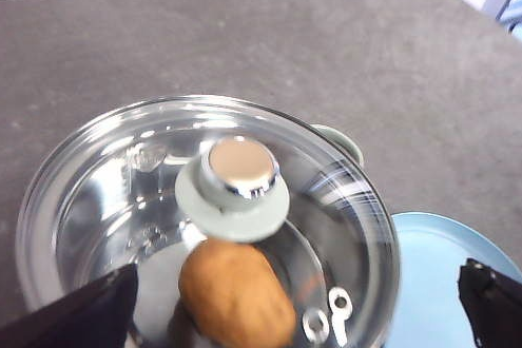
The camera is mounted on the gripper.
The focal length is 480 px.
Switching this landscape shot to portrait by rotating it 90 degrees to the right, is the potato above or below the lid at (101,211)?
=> below
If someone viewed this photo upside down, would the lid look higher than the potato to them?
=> no
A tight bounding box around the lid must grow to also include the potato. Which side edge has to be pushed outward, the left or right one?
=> right
